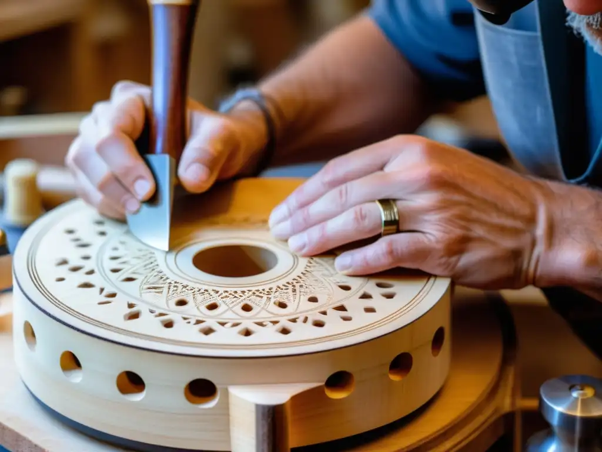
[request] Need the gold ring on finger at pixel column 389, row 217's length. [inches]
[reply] 0.8 inches
